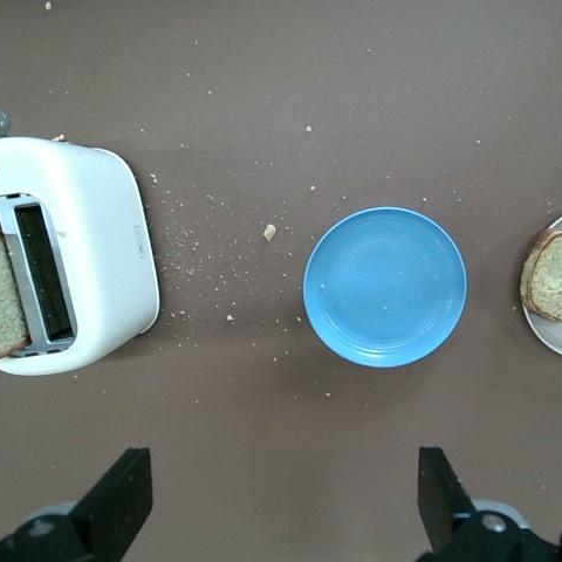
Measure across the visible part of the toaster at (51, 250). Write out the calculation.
Real size: about 21.3 cm
Edge pixels: (19, 137), (84, 364)
Size in the image = sqrt((84 - 19)^2 + (364 - 137)^2) = 236 px
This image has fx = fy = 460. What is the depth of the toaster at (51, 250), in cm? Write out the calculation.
Depth = focal length * real size / size in the image = 460 * 21.3 / 236 = 41.5 cm
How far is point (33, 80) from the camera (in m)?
0.535
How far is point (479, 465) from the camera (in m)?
0.613
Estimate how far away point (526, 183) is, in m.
0.546
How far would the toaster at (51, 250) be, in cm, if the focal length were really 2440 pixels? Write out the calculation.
Depth = focal length * real size / size in the image = 2440 * 21.3 / 236 = 220.2 cm
